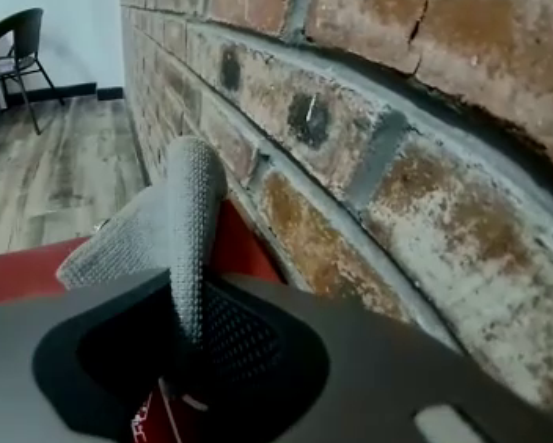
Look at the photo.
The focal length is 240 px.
Query: Find a chair and give the pixel.
Result: 13,57
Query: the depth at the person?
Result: I don't see the person anywhere in the frame.
Query: Along the optical axis, what's the offset from the surface at 390,237 to the surface at 143,3?
Result: It's 8.7 inches farther away.
Query: What's the camera depth reading for the surface at 212,189?
Result: Maybe 4.3 inches.
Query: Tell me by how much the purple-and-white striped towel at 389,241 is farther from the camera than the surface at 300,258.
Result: I can't answer that: there isn't a purple-and-white striped towel in the photo.
